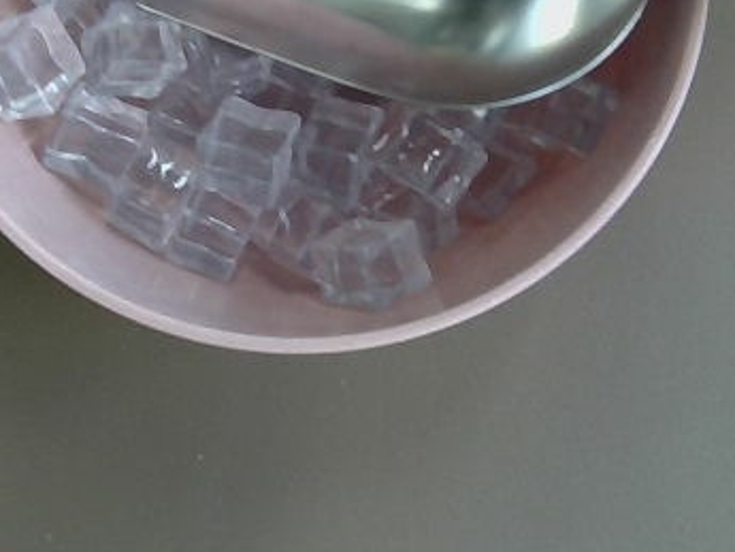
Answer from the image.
Which is further into the scene, pixel (327, 263) or pixel (559, 510)? Pixel (559, 510).
How much more remote from the camera is pixel (79, 120) than pixel (371, 11)? Roughly is fine. ~4 centimetres.
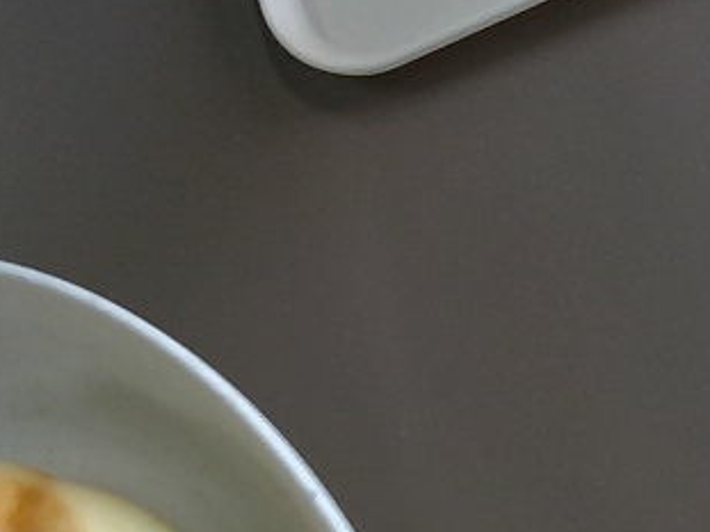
Which is further into the scene, pixel (309, 494) or pixel (300, 10)? Pixel (300, 10).
